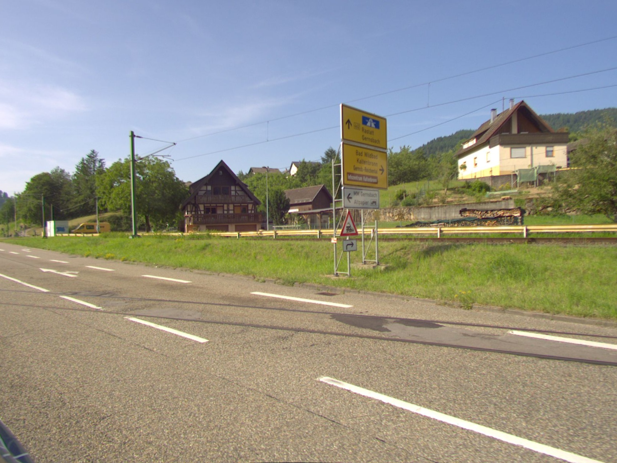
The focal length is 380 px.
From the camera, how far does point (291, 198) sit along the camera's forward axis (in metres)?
50.5

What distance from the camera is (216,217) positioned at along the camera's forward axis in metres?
46.8

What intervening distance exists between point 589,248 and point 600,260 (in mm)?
1700

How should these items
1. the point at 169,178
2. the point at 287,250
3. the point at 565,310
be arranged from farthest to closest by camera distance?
the point at 169,178 > the point at 287,250 > the point at 565,310

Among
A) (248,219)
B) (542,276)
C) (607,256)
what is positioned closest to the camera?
(542,276)

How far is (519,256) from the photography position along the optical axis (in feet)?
33.7

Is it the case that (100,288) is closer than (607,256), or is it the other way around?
(607,256)

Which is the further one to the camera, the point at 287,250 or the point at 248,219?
the point at 248,219

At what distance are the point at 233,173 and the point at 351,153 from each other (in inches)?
1603

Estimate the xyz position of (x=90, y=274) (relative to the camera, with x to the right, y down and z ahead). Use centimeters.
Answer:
(-824, 158, 1421)

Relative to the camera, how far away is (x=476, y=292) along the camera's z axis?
8228 mm

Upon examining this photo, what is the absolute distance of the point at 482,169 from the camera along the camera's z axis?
56.2 metres

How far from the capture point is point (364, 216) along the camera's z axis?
4564cm

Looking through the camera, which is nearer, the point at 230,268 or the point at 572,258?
the point at 572,258

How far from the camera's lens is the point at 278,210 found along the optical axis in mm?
45002

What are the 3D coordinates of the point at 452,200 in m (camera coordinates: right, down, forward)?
(15.92, -3.34, 43.44)

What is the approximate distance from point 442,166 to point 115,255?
37.7m

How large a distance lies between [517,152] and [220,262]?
4848cm

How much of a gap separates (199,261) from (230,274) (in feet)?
12.0

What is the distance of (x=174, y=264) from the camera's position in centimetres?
1609

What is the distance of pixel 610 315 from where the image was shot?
6.49 metres

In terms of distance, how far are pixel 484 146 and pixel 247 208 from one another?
34.3 meters

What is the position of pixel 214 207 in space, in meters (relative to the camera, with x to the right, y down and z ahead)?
(-12.50, -3.07, 50.63)
